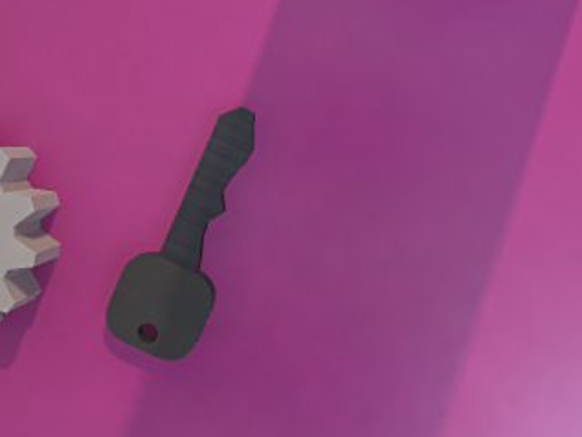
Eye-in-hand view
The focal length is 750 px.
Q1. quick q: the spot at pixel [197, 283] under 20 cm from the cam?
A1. yes

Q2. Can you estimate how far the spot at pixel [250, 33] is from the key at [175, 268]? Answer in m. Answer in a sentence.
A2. In the real scene, the key at [175, 268] and the spot at pixel [250, 33] are separated by 0.046 m, point to point.

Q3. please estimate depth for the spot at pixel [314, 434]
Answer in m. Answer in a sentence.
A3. The camera is separated from the spot at pixel [314, 434] by 0.148 m.

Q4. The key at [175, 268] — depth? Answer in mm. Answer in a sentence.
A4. The key at [175, 268] has a depth from the camera of 142 mm.

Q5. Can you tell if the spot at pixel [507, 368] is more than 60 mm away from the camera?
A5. yes

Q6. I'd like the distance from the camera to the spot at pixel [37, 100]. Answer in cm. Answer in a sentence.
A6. In this image, the depth of the spot at pixel [37, 100] is roughly 14.5 cm.

